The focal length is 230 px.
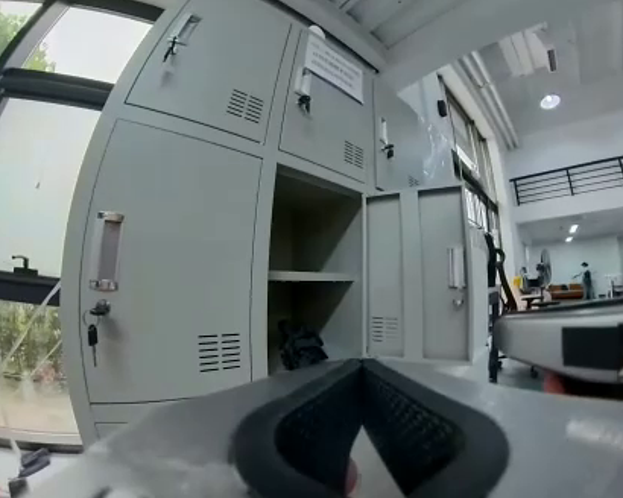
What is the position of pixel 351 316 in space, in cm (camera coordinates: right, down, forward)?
(10.2, 17.8, 58.1)

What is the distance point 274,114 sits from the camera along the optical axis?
435mm

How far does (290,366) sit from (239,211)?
11.98 inches

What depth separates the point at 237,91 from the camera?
0.392 meters

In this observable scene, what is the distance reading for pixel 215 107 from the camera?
36.8cm

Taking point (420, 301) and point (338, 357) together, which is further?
point (338, 357)

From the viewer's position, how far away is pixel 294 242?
878 millimetres

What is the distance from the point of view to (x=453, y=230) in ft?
1.450

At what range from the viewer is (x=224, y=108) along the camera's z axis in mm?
377

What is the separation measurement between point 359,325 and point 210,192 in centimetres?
44.6

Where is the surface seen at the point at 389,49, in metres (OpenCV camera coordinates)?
(0.532, -1.521, 1.316)

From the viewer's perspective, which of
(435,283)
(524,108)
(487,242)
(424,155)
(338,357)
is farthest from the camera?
(524,108)

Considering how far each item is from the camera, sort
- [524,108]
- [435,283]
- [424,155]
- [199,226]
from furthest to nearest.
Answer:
[524,108] → [424,155] → [435,283] → [199,226]

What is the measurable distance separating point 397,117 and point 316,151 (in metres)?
0.432

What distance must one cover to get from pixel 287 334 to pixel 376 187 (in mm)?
435

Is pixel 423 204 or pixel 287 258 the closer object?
pixel 423 204

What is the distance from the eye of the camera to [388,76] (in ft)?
4.549

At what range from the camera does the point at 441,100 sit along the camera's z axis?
1.905 m

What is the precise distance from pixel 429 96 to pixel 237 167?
2.389 metres

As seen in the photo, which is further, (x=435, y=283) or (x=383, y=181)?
(x=383, y=181)

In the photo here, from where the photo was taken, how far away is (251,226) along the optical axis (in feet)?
1.298

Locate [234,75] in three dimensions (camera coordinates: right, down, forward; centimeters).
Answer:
(-16.5, -34.2, 38.9)

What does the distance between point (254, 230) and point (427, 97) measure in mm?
2365
